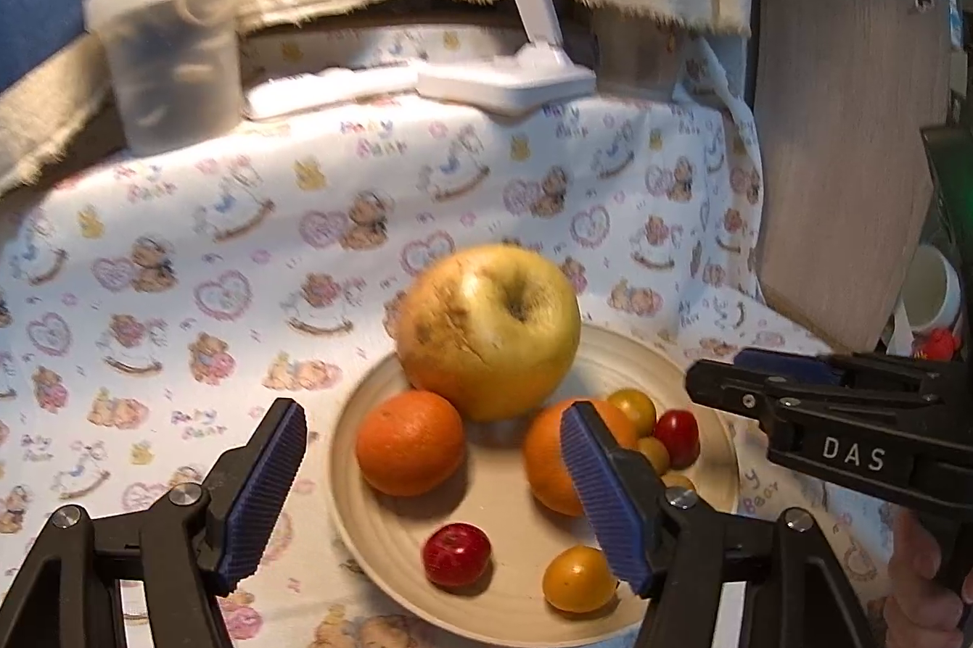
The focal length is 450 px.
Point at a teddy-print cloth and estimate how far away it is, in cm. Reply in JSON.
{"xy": [111, 333], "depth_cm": 23.2}
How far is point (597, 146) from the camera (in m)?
0.29
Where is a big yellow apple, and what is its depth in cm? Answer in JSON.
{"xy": [490, 323], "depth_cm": 18.7}
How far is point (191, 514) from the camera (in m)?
0.07
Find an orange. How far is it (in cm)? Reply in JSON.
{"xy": [409, 444], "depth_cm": 17.5}
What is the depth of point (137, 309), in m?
0.23
